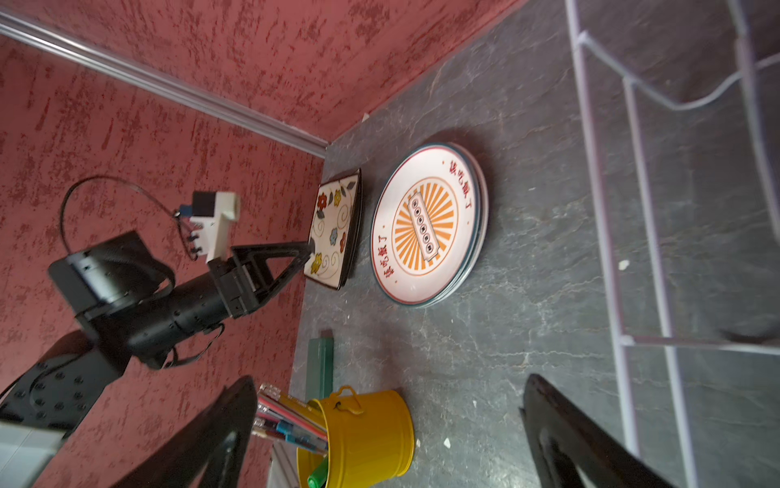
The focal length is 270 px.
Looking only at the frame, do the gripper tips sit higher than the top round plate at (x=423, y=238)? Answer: No
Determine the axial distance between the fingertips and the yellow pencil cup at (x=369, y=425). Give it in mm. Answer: 126 mm
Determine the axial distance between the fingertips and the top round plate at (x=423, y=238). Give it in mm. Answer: 266 mm
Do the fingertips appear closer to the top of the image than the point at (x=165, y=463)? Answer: Yes
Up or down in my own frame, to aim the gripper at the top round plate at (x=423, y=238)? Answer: Down
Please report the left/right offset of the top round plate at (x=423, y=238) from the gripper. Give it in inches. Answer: Right 2.2 in
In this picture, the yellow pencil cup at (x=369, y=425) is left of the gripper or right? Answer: Left
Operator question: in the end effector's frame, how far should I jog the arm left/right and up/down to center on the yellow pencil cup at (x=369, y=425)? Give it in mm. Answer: Left 15 mm / down 232 mm
